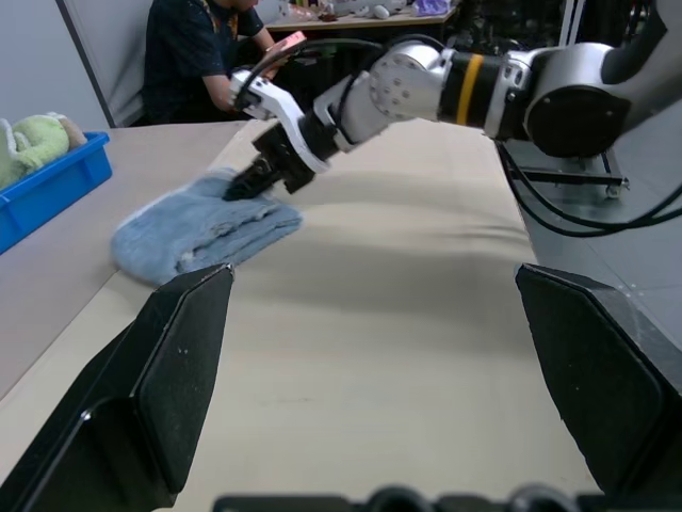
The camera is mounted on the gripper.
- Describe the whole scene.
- A white and black robot arm reaches over a pale tabletop and touches a folded blue cloth. A blue bin with soft-looking items sits at the left, and a person in a dark shirt is seated in the background. Two black gripper jaws frame the view in the foreground.
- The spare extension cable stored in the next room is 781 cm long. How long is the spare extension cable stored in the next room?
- The spare extension cable is 781 cm long.
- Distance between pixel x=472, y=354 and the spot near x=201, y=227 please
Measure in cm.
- ~26.2 centimeters.
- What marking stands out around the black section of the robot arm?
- A yellow-orange band runs around it.
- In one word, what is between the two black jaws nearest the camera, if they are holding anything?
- Nothing
